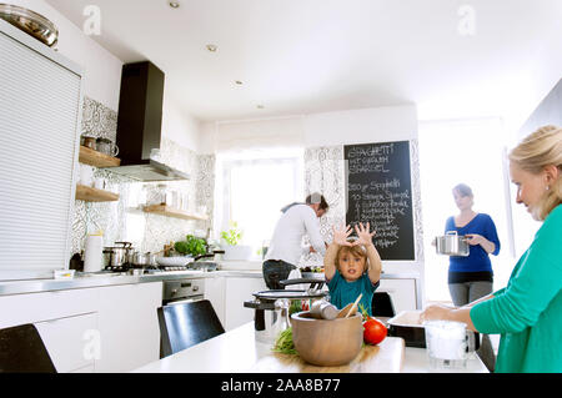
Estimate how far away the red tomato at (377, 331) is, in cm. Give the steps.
Opposite edges: (372, 317), (372, 345)
True size across the line of sight ≈ 7.5 cm
Size in the image = 345 − 317 = 28 px
Focal length ≈ 390 px
Depth = focal length × true size ÷ size in the image = 390 × 7.5 ÷ 28 = 104.5 cm
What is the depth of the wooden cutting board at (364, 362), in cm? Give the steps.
Opposite edges: (257, 361), (404, 360)
True size across the line of sight ≈ 32.6 cm
Size in the image = √((404 − 257)² + (361 − 360)²) = 147 px
Depth = focal length × true size ÷ size in the image = 390 × 32.6 ÷ 147 = 86.5 cm
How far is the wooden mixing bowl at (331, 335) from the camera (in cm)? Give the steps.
Opposite edges: (292, 338), (363, 338)
True size across the line of sight ≈ 15.0 cm
Size in the image = 363 − 292 = 71 px
Depth = focal length × true size ÷ size in the image = 390 × 15.0 ÷ 71 = 82.4 cm
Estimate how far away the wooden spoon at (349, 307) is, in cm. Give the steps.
Opposite edges: (336, 317), (363, 296)
True size across the line of sight ≈ 8.1 cm
Size in the image = √((363 − 336)² + (317 − 296)²) = 34 px
Depth = focal length × true size ÷ size in the image = 390 × 8.1 ÷ 34 = 92.9 cm
